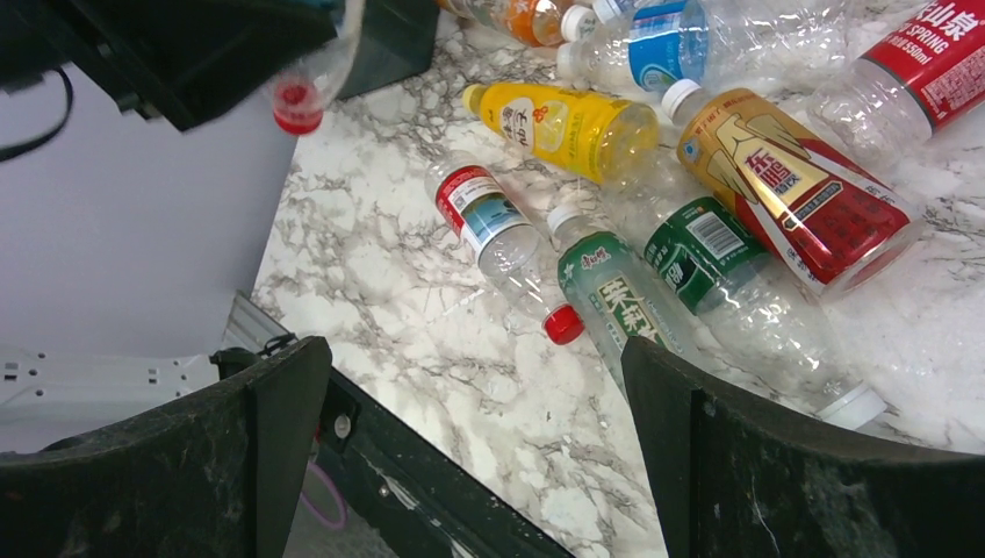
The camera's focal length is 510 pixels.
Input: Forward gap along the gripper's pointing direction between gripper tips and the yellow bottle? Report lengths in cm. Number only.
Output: 25.2
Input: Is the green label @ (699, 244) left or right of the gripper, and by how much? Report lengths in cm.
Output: 14.1 to the right
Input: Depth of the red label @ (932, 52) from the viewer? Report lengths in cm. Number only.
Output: 26.5
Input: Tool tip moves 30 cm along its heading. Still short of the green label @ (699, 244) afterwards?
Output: No
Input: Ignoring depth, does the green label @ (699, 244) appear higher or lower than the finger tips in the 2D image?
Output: Higher
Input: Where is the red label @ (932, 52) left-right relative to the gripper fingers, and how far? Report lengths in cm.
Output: 24.1 to the right
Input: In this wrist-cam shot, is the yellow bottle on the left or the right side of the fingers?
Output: right
